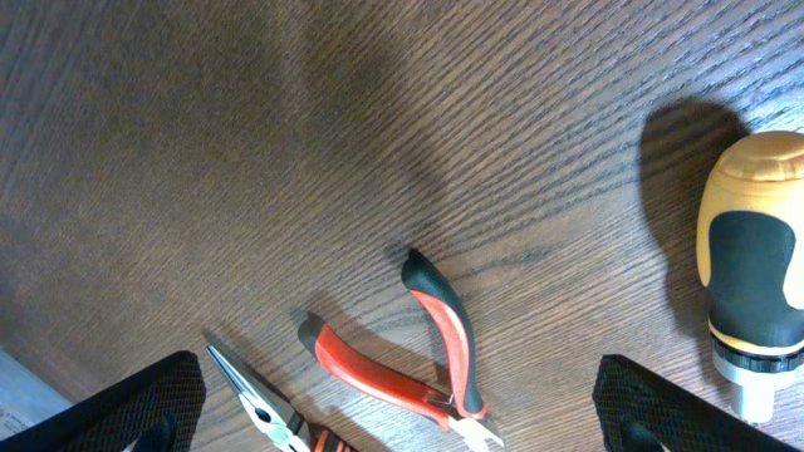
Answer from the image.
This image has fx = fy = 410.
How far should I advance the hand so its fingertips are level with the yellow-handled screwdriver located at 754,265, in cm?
2.5 cm
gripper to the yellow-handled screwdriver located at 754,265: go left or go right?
right
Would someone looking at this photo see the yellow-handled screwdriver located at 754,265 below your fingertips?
no
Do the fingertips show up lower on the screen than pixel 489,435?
no
